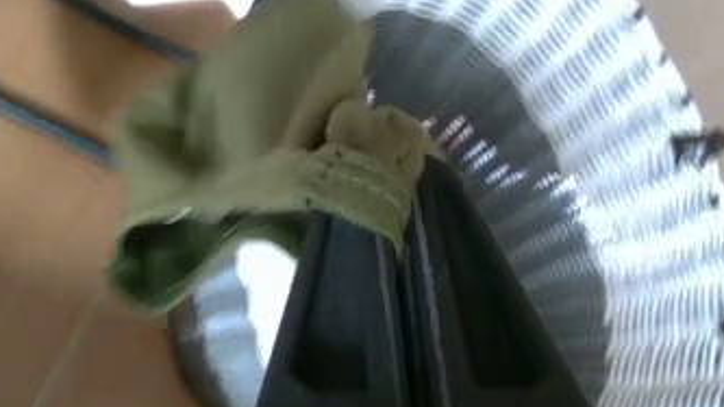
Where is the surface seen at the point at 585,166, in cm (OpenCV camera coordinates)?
(19.0, -3.2, 60.7)

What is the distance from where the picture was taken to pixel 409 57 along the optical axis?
665 millimetres

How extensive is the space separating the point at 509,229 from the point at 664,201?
0.17 m

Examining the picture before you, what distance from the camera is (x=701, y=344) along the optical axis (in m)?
0.52

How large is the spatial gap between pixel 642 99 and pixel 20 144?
2.020 feet

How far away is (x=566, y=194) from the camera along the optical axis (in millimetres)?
632

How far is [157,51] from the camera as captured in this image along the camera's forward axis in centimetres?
83.3

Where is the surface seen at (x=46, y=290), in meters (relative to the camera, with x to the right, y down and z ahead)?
(-0.325, 0.089, 0.713)

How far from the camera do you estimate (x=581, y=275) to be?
0.63 m

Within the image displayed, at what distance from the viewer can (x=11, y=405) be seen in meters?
0.67

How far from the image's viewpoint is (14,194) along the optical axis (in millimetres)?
727

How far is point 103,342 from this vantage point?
719 mm

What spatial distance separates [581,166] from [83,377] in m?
0.52

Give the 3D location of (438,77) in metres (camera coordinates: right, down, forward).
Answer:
(0.073, -0.122, 0.681)

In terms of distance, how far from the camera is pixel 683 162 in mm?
522

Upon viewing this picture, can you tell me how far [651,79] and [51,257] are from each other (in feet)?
1.95
